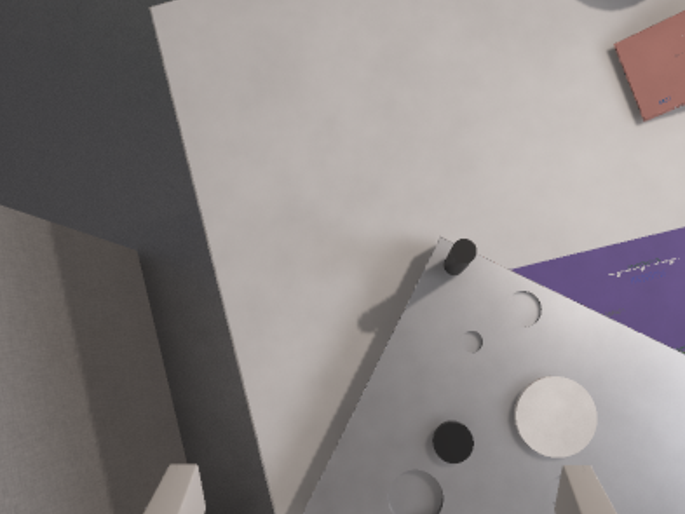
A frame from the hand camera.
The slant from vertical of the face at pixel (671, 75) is 68°.
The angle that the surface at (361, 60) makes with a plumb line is 90°.
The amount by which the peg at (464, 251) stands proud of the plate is 6.4 centimetres.
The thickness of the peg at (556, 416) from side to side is 5.0 centimetres.
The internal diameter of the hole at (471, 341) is 1.4 centimetres.
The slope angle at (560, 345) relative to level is 0°.
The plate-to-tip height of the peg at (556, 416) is 0.7 centimetres.
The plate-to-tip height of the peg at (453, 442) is 0.8 centimetres.
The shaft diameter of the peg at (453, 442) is 2.6 centimetres.
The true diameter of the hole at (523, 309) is 2.4 centimetres.
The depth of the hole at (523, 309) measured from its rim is 0.4 centimetres.
